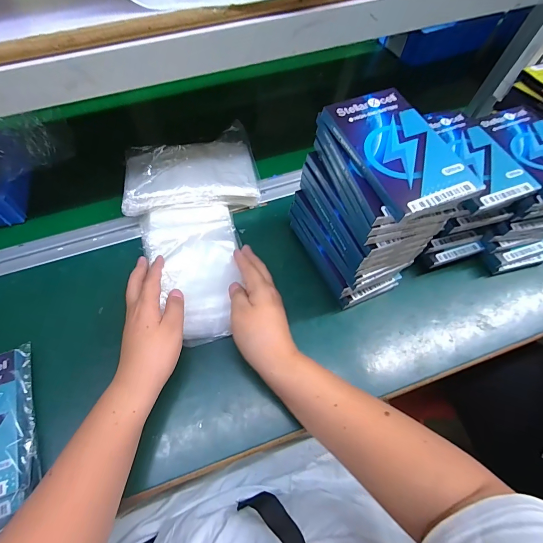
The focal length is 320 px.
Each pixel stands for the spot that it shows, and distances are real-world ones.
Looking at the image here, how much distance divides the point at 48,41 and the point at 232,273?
277 mm

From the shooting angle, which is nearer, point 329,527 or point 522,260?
point 329,527

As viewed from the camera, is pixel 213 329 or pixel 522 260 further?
pixel 522 260

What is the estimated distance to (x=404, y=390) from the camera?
36.1cm

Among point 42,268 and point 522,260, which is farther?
point 522,260

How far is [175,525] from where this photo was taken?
33.9 centimetres

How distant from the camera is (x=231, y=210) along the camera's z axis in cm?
46.0

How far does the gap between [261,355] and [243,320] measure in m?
0.038

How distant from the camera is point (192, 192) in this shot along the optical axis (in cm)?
41.6

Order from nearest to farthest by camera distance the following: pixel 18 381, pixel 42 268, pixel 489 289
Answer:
pixel 18 381, pixel 42 268, pixel 489 289

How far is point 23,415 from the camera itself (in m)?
0.293

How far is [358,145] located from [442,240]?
20.0 centimetres

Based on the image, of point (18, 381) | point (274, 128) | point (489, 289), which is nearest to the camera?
point (18, 381)

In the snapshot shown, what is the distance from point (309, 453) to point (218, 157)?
41.5cm

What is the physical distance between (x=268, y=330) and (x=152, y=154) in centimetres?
31.3

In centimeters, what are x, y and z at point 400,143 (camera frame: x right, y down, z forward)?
(10.9, -11.1, 29.2)

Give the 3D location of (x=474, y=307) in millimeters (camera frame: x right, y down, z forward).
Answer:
(249, 45, 427)

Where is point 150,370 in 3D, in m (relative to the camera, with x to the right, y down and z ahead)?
(-0.112, 0.091, 0.282)

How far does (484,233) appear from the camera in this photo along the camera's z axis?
42.4 cm

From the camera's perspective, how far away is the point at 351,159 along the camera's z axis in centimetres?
29.5

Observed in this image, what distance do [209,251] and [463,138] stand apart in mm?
324

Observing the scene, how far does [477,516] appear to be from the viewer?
22.8 centimetres

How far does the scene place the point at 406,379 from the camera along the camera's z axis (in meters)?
0.367
